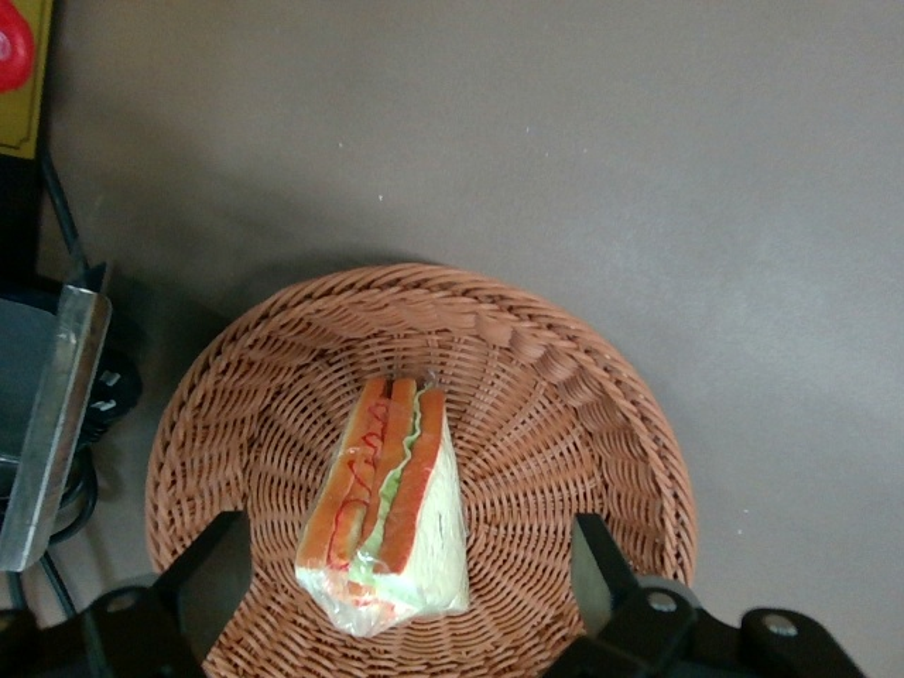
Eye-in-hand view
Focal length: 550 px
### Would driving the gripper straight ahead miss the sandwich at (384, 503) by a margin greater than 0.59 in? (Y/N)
Y

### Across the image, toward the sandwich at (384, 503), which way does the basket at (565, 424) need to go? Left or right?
left

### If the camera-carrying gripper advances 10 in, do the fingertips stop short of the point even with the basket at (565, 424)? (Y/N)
N

